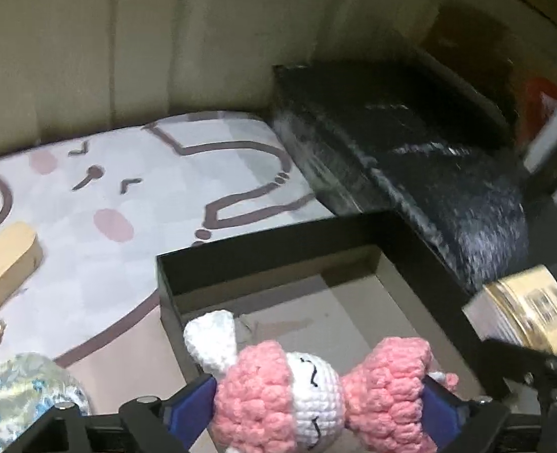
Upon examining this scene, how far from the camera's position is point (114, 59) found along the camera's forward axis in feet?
1.152

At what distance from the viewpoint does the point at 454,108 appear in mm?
444

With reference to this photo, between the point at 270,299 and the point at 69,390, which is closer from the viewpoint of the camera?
the point at 69,390

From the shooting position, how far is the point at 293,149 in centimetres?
42.8

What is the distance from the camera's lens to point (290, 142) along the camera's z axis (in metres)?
0.431

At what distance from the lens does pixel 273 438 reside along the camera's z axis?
0.113 metres

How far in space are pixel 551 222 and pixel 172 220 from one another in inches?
15.40

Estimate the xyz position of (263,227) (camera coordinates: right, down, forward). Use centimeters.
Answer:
(-1.4, 0.1, 34.7)

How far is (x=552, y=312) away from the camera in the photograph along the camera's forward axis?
16.1 cm

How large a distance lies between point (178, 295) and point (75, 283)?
9.4 cm

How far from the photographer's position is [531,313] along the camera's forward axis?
15.6 centimetres

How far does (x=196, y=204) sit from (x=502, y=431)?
317mm

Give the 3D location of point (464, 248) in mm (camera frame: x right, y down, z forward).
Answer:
(150, 14, 281)

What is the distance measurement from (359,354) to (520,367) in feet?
0.473

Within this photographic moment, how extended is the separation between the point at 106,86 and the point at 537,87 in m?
0.539

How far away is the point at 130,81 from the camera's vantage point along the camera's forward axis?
1.251ft

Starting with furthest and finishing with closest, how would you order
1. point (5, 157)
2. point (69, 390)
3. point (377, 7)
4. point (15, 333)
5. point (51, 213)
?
point (377, 7), point (5, 157), point (51, 213), point (15, 333), point (69, 390)

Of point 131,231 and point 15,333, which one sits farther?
point 131,231

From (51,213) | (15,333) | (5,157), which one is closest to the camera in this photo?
(15,333)

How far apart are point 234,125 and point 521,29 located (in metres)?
0.583

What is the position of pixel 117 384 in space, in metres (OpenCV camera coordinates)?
(-0.109, 0.098, 0.216)

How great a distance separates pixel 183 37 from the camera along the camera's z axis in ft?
1.219

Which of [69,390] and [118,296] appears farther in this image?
[118,296]
